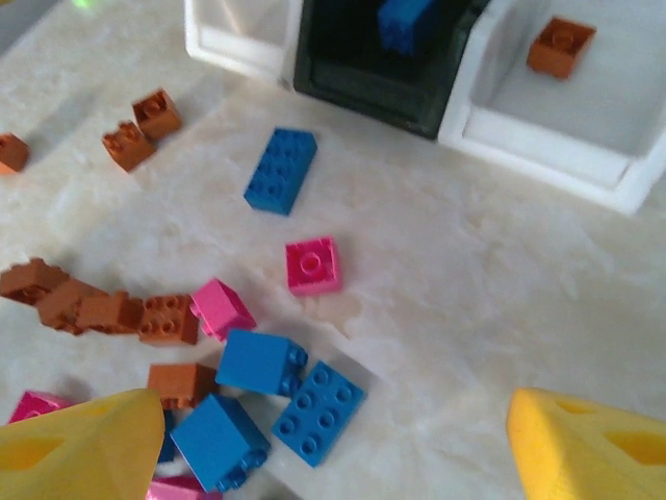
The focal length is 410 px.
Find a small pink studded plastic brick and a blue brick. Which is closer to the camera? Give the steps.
Small pink studded plastic brick: at (313, 266), depth ≈ 26.4 cm
Blue brick: at (327, 400), depth ≈ 22.6 cm
Comparison: 22.6 < 26.4
Closer to the camera: blue brick
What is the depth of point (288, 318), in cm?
27.2
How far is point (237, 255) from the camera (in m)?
0.30
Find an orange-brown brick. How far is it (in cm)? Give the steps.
Location: (181, 384)
Edges: (181, 365), (182, 407)
Apparent size = √((182 − 181)² + (407 − 365)²) = 42 px
Physical size ≈ 2.4 cm
Depth = focal length × physical size ÷ apparent size = 410 × 2.4 ÷ 42 = 23.4 cm
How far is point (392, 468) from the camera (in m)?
0.22
